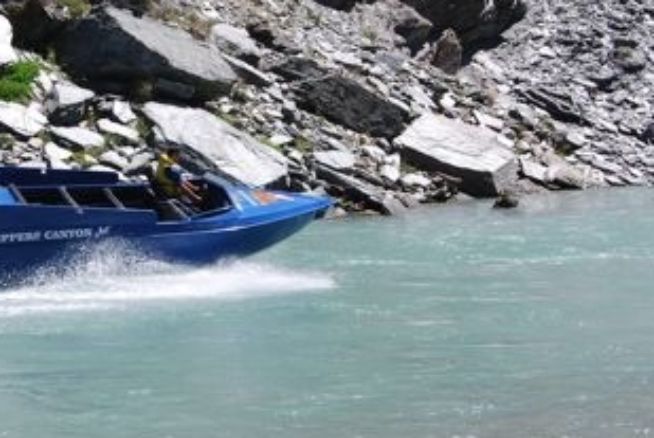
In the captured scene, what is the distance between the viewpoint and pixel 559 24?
41.5 meters

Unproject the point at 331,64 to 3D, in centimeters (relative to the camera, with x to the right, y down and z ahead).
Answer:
(9, -385, 3130)

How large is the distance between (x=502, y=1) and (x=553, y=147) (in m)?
7.44

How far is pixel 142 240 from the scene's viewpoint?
1753 centimetres

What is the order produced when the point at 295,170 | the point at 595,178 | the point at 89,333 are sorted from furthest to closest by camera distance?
the point at 595,178
the point at 295,170
the point at 89,333

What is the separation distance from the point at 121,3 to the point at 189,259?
39.3ft

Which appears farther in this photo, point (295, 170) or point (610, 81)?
point (610, 81)

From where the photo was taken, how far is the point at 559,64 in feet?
131

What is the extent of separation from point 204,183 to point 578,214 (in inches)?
428

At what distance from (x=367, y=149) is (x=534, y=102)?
9.56m

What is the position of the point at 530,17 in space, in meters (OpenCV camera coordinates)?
(6.56, -6.54, 41.55)

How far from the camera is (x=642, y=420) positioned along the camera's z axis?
10988 mm

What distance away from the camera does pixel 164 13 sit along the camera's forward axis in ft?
97.1

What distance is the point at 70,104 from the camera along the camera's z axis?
25.0 m

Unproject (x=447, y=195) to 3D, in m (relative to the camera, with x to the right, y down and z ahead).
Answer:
(2.73, -0.54, 29.08)

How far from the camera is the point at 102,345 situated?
44.2ft

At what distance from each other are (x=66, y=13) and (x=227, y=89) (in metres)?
3.98

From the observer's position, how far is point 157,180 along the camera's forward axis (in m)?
18.6

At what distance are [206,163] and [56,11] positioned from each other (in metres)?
5.36

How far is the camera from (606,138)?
36.1 meters

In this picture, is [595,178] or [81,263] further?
[595,178]

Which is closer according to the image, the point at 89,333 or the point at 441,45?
the point at 89,333

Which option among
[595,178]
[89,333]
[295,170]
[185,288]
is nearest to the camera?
[89,333]
